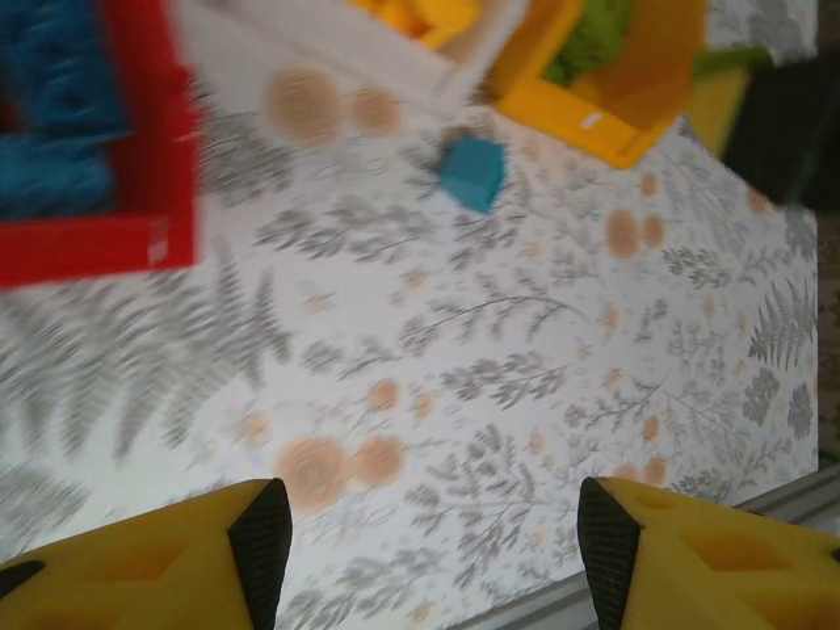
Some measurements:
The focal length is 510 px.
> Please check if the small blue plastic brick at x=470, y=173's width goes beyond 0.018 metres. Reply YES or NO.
YES
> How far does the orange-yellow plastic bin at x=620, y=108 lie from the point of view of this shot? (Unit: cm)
36.2 centimetres
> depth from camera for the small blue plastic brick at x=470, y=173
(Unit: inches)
11.6 inches
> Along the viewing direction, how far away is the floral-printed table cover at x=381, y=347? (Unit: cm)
29.2 centimetres
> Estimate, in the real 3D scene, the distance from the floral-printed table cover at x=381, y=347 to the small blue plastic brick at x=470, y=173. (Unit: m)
0.112 metres
